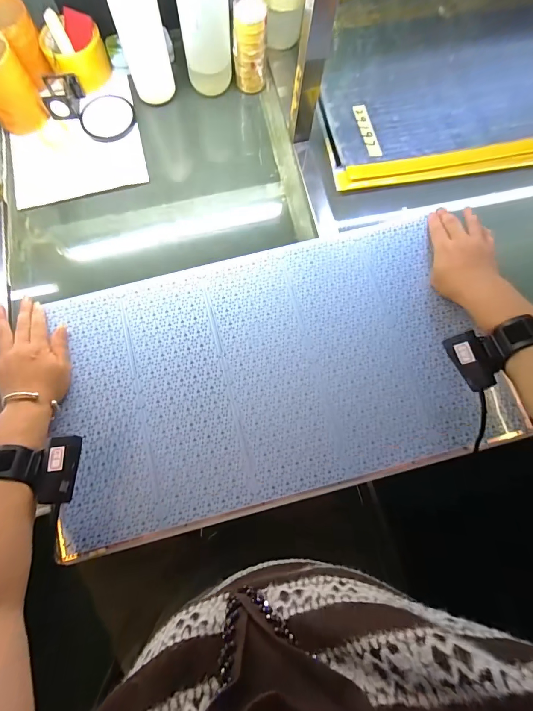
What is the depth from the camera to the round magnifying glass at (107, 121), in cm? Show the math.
Opposite edges: (78, 118), (136, 118)
Physical size across the line of sight ≈ 9.7 cm
Size in pixels = 136 - 78 = 58 px
Focal length ≈ 330 px
Depth = focal length * physical size / size in pixels = 330 * 9.7 / 58 = 55.2 cm
